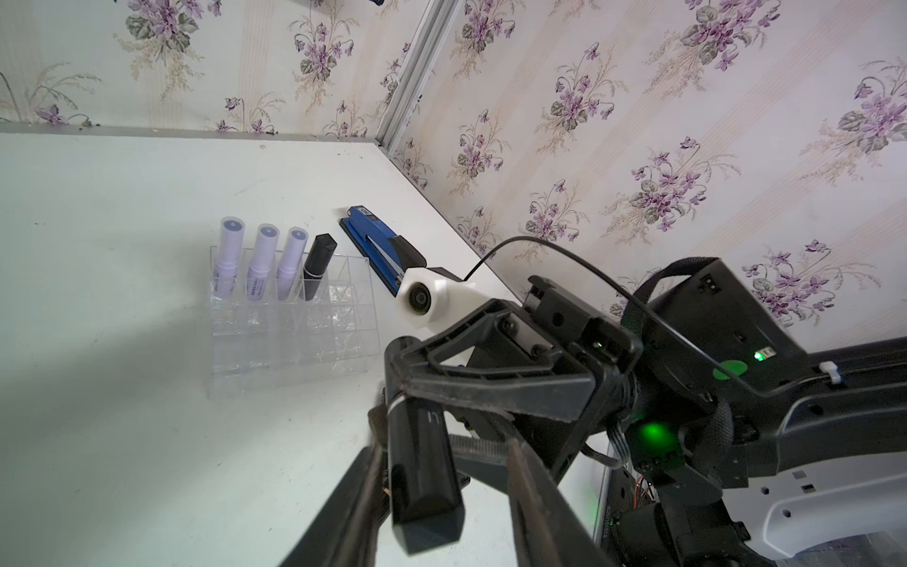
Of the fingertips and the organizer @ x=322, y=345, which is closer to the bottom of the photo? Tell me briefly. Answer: The fingertips are nearer the bottom of the photo than the organizer @ x=322, y=345.
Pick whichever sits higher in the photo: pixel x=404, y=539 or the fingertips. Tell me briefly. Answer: In the photo, the fingertips appear higher than pixel x=404, y=539.
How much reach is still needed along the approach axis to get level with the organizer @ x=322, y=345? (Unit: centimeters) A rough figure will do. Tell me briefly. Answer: Still 22 cm.
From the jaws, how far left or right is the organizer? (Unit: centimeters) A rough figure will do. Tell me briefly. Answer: Best guess: 14 cm to the left.
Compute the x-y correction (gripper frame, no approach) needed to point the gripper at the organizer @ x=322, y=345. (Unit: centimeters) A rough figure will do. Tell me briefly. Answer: Go 14 cm to the left and 13 cm down.
